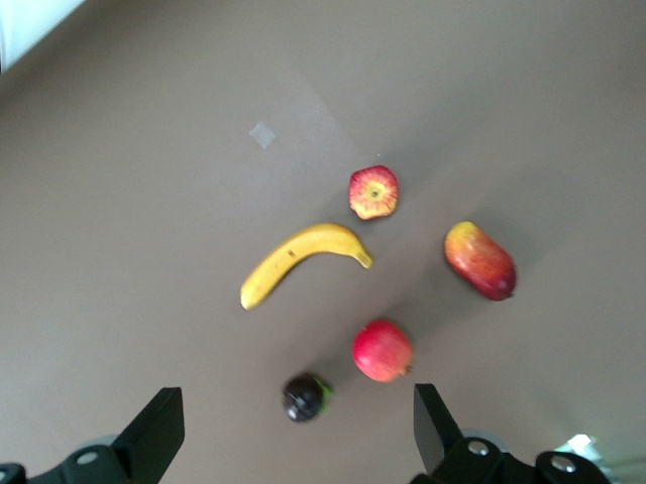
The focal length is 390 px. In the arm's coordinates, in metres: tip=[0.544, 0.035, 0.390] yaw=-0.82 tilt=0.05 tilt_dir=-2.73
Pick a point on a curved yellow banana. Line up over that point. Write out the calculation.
Curved yellow banana: at (324, 237)
Where the gripper would land: (323, 253)
Gap right in the picture ≈ 0.002 m
Gap up in the picture ≈ 0.026 m
Picture right, in the arm's axes = (cos(yaw), sin(yaw)) = (cos(-0.82), sin(-0.82)) = (0.682, -0.731)
Picture up, in the arm's axes = (-sin(yaw), cos(yaw)) = (0.731, 0.682)
Move = gap right × picture right + gap up × picture up = 0.002 × (0.682, -0.731) + 0.026 × (0.731, 0.682) = (0.020, 0.016) m
Target = tip + move = (0.544, 0.035) + (0.020, 0.016) = (0.564, 0.051) m
Distance to move = √(0.020² + 0.016²) = 0.026 m
Lined up before the move (within 0.02 m)? 0.026 ≥ 0.02, so no
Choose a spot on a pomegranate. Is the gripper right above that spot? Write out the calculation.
Pomegranate: at (382, 350)
Where the gripper would land: (323, 253)
Gap right in the picture ≈ 0.075 m
Gap up in the picture ≈ -0.118 m
Picture right, in the arm's axes = (cos(yaw), sin(yaw)) = (cos(-0.82), sin(-0.82)) = (0.682, -0.731)
Picture up, in the arm's axes = (-sin(yaw), cos(yaw)) = (0.731, 0.682)
Move = gap right × picture right + gap up × picture up = 0.075 × (0.682, -0.731) + (-0.118) × (0.731, 0.682) = (-0.035, -0.135) m
Target = tip + move = (0.544, 0.035) + (-0.035, -0.135) = (0.509, -0.100) m
Distance to move = √((-0.035)² + (-0.135)²) = 0.139 m
Lined up (within 0.02 m)? 0.139 ≥ 0.02, so no
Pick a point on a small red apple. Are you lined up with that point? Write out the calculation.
Small red apple: at (373, 184)
Where the gripper would land: (323, 253)
Gap right in the picture ≈ 0.065 m
Gap up in the picture ≈ 0.094 m
Picture right, in the arm's axes = (cos(yaw), sin(yaw)) = (cos(-0.82), sin(-0.82)) = (0.682, -0.731)
Picture up, in the arm's axes = (-sin(yaw), cos(yaw)) = (0.731, 0.682)
Move = gap right × picture right + gap up × picture up = 0.065 × (0.682, -0.731) + 0.094 × (0.731, 0.682) = (0.113, 0.017) m
Target = tip + move = (0.544, 0.035) + (0.113, 0.017) = (0.657, 0.052) m
Distance to move = √(0.113² + 0.017²) = 0.114 m
Lined up (within 0.02 m)? 0.114 ≥ 0.02, so no
